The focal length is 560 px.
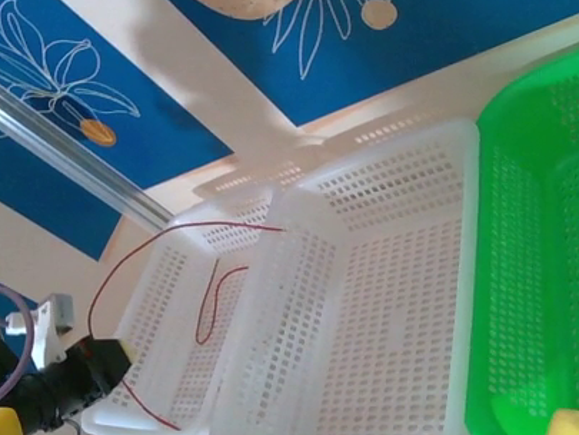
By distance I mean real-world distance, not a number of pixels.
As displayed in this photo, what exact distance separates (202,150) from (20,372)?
1.393 feet

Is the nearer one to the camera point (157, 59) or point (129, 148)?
point (157, 59)

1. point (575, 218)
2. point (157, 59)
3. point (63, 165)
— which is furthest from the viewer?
point (63, 165)

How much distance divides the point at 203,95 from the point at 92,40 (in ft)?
0.500

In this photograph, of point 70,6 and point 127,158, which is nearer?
point 70,6

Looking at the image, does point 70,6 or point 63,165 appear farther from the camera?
point 63,165

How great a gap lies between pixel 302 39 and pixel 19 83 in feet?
1.520

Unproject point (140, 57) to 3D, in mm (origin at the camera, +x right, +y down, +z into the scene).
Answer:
(-187, -199, 705)

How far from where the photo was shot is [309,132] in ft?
2.403

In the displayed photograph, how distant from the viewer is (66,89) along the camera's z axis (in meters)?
0.802

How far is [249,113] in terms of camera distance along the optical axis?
73.6 centimetres

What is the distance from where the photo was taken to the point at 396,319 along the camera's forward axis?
59.7 cm

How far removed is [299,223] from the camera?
0.696 metres

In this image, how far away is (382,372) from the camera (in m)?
0.569

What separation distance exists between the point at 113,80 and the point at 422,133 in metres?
0.424

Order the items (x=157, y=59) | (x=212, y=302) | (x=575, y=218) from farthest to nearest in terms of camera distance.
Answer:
(x=212, y=302) > (x=157, y=59) > (x=575, y=218)

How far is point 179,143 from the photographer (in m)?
0.838

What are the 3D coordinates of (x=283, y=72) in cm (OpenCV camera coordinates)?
(-0.7, -16.8, 65.8)

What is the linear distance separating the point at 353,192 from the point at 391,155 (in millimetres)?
75

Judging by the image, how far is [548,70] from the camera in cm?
52.6

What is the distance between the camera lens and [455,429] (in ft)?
1.239

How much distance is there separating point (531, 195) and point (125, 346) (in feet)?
1.548

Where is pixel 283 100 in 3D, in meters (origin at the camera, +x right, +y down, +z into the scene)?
(-0.007, -0.143, 0.697)
